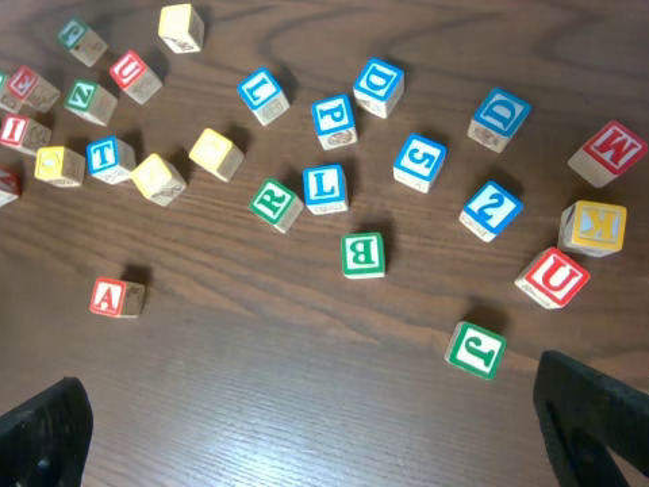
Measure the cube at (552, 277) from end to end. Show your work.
Actual span ≈ 3.4 cm
Endpoints: (536, 299), (568, 258)
Span in pixels = sqrt((568 - 536)^2 + (299 - 258)^2) = 52 px
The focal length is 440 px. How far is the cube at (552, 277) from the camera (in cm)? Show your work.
Distance = focal length * actual span / span in pixels = 440 * 3.4 / 52 = 28.8 cm
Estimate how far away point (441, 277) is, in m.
0.34
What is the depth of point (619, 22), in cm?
34.0
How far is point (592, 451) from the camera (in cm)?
8.1
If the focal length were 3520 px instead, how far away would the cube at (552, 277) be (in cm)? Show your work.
Distance = focal length * actual span / span in pixels = 3520 * 3.4 / 52 = 230.2 cm
